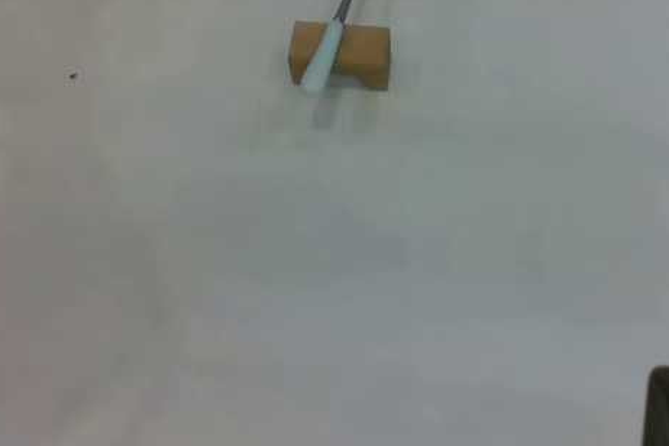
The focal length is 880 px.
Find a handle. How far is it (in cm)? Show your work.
Position in the image: (314, 78)
Opposite edges: (309, 93), (335, 21)
Span in the image = sqrt((335 - 309)^2 + (93 - 21)^2) = 77 px
Actual span: about 4.7 cm
Distance = focal length * actual span / span in the image = 880 * 4.7 / 77 = 53.7 cm
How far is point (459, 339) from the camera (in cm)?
47.4
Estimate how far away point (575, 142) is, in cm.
53.4
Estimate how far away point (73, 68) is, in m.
0.545
